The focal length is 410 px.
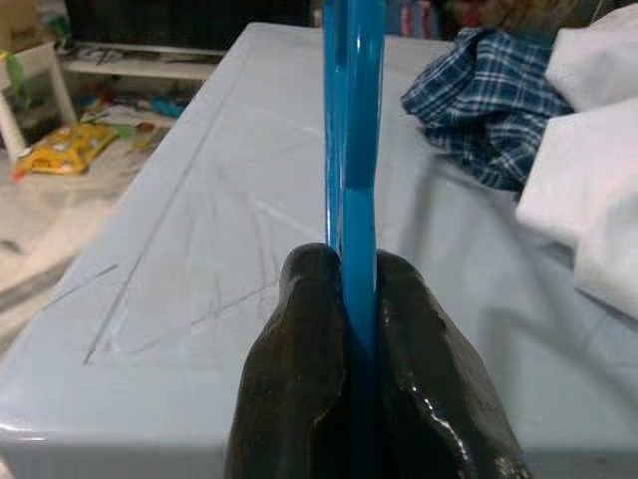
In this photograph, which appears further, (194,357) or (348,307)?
(194,357)

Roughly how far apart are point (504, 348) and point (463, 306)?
2.6 cm

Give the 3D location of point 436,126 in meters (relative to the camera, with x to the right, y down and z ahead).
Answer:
(0.087, -0.085, 0.302)

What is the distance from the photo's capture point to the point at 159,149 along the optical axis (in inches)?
11.77

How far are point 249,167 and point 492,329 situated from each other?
191mm

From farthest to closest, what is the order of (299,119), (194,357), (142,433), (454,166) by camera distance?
(299,119)
(454,166)
(194,357)
(142,433)

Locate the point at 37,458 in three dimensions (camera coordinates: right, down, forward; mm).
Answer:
(-96, 74, 136)

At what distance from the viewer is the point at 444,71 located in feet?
0.929

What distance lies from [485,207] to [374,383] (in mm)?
226

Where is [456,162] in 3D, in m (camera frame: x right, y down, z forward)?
(0.106, -0.061, 0.317)

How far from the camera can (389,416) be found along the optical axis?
0.061 metres

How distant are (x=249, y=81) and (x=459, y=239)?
331 millimetres

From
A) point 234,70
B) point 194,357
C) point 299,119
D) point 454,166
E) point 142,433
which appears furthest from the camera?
point 234,70

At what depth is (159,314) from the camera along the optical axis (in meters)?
0.171

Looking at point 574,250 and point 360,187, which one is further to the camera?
point 574,250

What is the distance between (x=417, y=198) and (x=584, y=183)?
0.313ft

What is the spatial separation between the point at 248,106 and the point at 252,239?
21.7cm

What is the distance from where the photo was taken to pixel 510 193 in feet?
0.927

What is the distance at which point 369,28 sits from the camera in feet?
0.228

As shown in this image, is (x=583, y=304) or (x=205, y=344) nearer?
(x=205, y=344)

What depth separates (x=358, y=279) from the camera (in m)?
0.071

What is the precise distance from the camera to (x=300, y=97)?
42.4 centimetres

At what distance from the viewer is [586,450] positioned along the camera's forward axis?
0.140 meters
